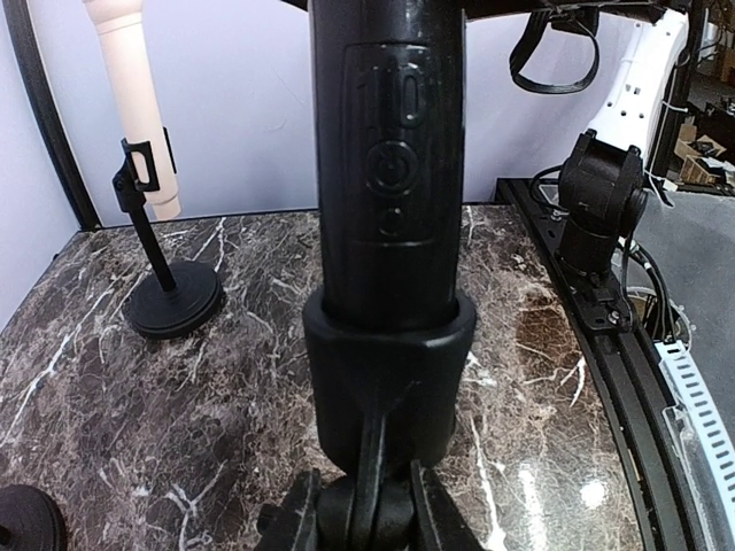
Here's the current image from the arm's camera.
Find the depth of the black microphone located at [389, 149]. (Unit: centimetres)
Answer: 7.0cm
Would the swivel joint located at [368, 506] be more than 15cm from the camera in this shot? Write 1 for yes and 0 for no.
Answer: 0
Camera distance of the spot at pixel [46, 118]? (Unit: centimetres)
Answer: 47.1cm
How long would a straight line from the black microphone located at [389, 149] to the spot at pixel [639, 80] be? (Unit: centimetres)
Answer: 37.9cm
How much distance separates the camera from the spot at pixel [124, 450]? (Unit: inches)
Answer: 10.8in
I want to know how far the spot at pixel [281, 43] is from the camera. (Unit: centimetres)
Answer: 45.0cm
